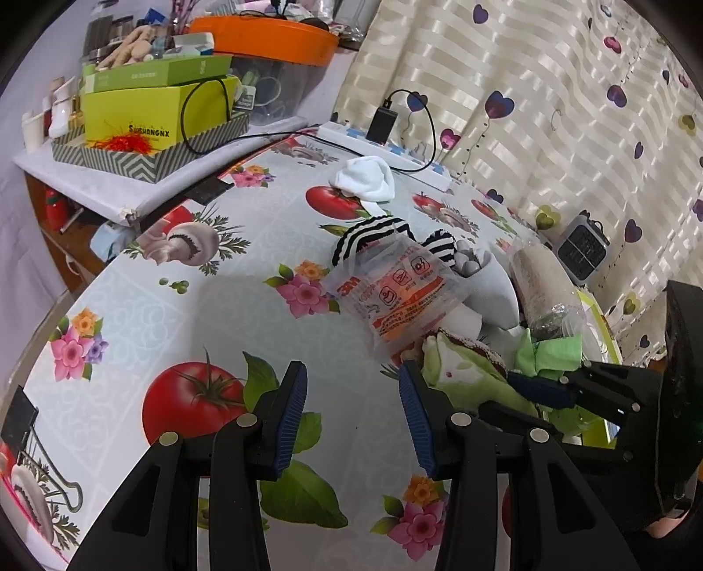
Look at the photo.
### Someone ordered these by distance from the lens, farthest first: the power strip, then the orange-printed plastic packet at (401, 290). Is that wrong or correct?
Correct

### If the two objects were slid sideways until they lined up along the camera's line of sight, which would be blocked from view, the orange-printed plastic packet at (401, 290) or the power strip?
The power strip

